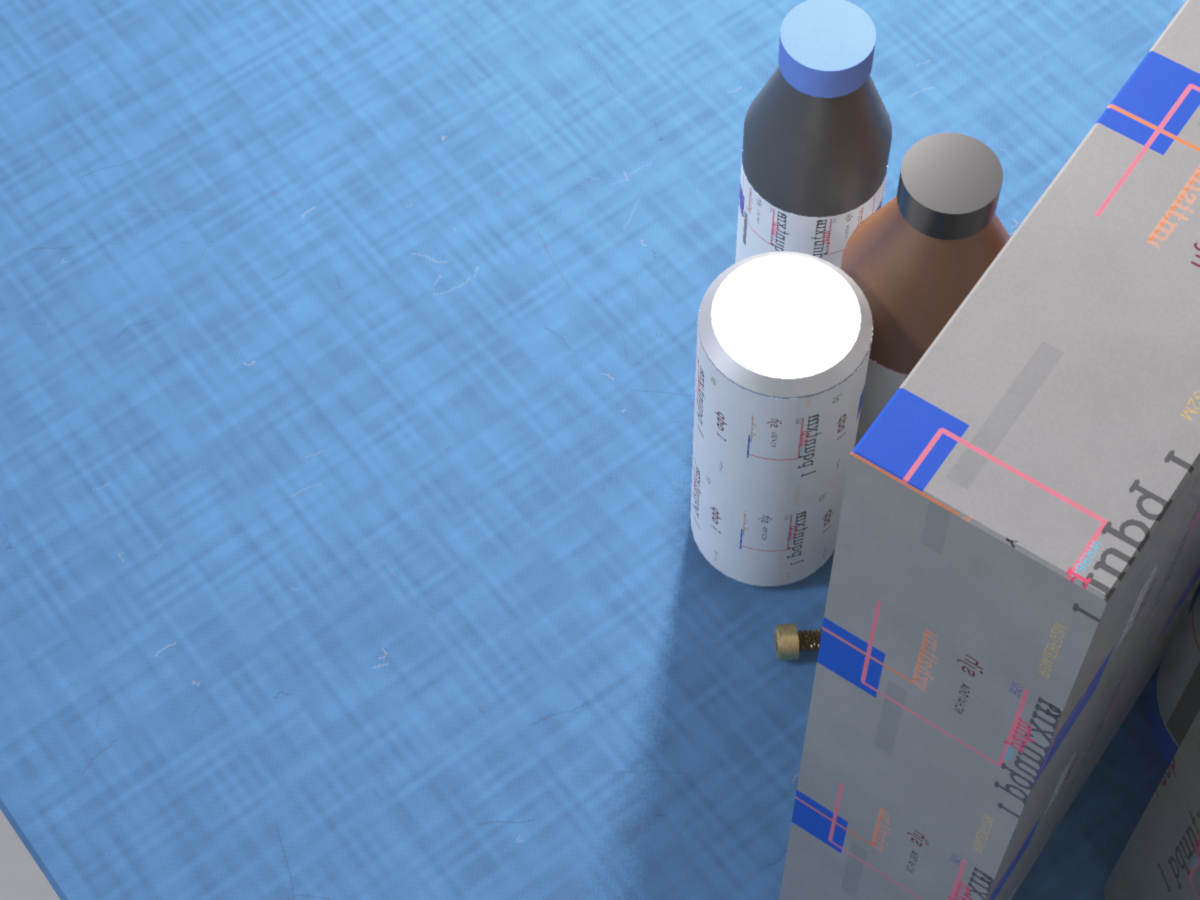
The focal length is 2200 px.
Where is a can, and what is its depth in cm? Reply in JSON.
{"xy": [776, 414], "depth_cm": 66.5}
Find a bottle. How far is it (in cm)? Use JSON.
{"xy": [814, 138], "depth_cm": 70.8}
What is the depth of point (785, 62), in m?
0.693
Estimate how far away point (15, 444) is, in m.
0.804
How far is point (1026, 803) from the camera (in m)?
0.540
